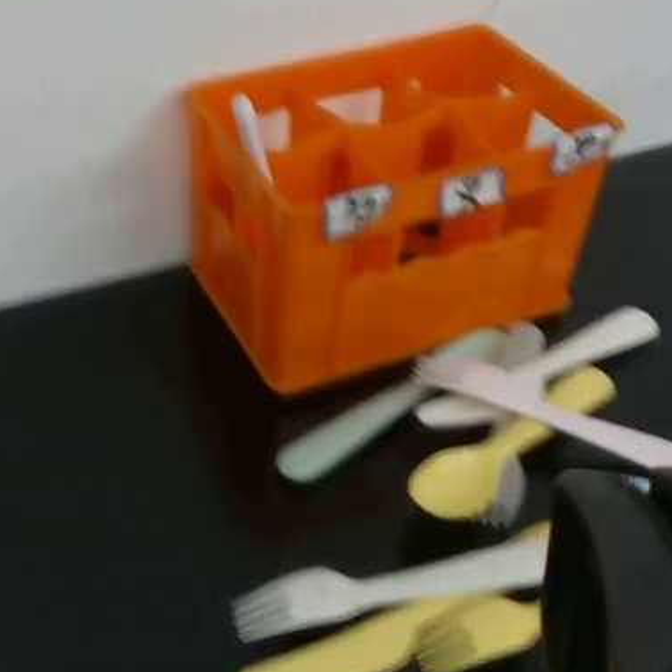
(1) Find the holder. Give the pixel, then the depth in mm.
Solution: (398, 211), 519 millimetres
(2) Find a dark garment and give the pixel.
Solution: I can't spot any dark garment.
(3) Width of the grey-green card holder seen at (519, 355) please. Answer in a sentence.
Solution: I don't see the grey-green card holder anywhere in the frame.
